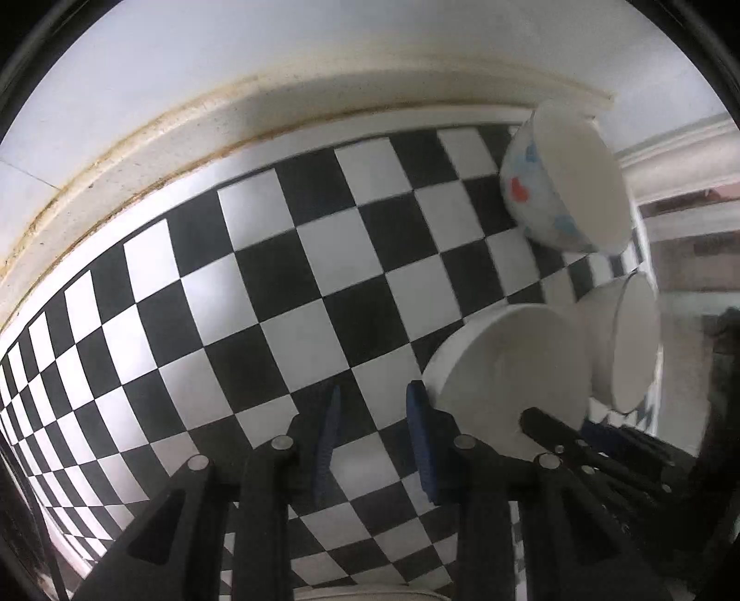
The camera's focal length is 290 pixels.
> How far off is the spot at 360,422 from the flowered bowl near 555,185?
Roughly 17.7 centimetres
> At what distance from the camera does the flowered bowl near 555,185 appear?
Roughly 12.0 centimetres
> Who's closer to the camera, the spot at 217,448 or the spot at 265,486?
The spot at 265,486
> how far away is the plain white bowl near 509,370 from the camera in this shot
Roughly 14.9 centimetres
